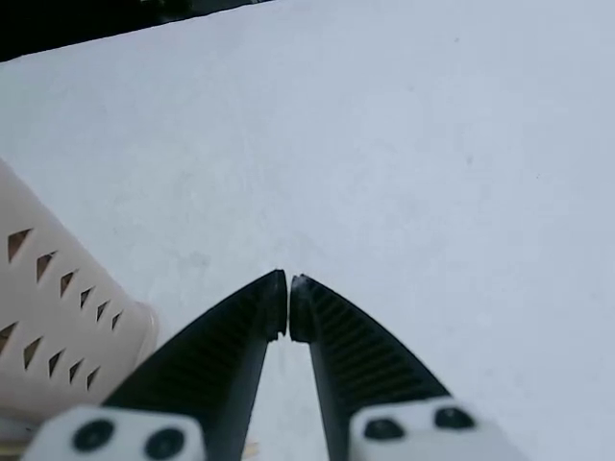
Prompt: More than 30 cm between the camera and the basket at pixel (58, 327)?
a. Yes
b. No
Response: b.

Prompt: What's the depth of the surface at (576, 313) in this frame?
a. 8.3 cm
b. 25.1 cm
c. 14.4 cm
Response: b.

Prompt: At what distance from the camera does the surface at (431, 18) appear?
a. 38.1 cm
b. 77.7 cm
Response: a.

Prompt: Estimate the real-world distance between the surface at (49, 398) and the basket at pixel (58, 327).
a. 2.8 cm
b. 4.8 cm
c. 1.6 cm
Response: a.

